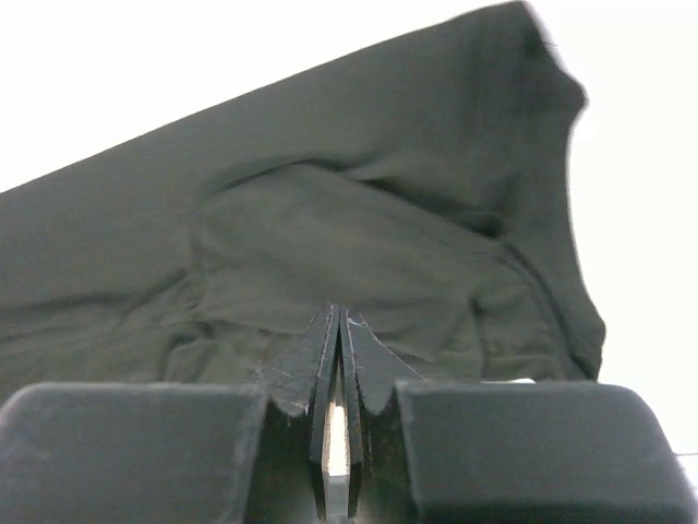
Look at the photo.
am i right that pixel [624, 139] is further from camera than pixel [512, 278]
Nope.
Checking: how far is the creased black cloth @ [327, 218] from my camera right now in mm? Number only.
239
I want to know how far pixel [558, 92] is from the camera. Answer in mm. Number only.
193
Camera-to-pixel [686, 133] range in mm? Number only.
195
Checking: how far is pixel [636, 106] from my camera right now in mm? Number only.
192
